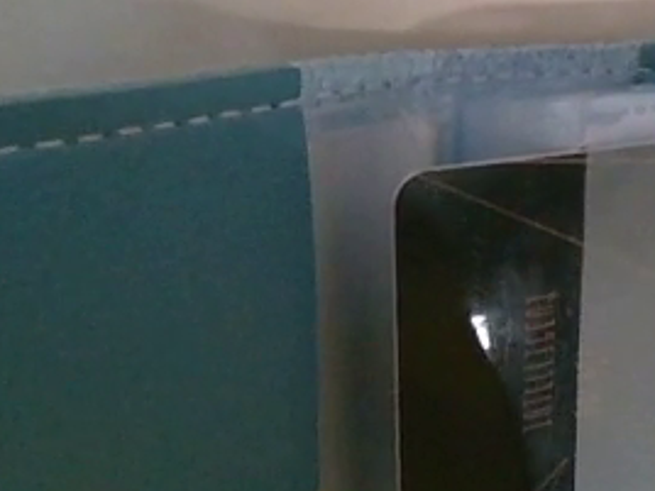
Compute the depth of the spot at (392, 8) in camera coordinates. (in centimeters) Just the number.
9.3
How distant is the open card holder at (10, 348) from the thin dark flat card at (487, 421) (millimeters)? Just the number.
43
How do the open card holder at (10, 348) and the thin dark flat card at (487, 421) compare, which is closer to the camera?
open card holder
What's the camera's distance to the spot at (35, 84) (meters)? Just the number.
0.084
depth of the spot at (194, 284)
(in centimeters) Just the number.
7.4
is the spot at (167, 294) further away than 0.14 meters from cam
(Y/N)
N.
